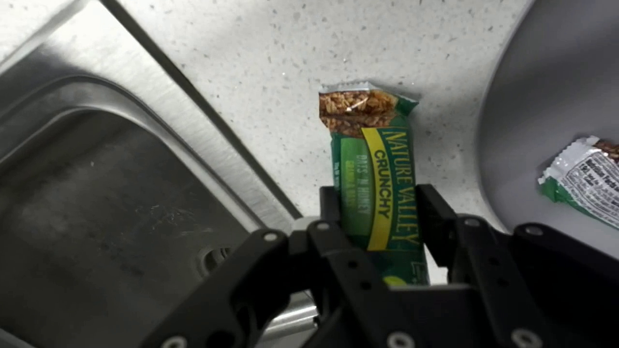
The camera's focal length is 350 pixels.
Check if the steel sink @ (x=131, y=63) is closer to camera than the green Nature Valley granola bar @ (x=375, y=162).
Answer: no
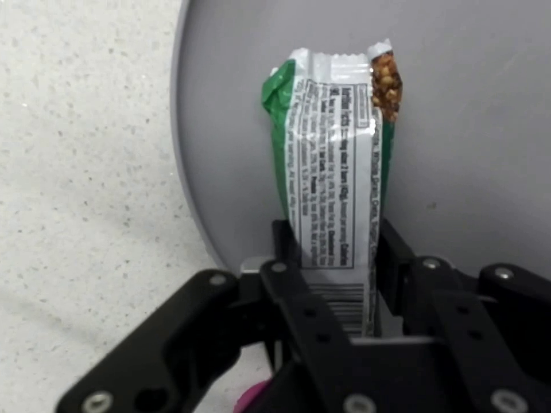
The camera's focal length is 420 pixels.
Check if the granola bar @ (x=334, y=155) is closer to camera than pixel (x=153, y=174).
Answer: yes
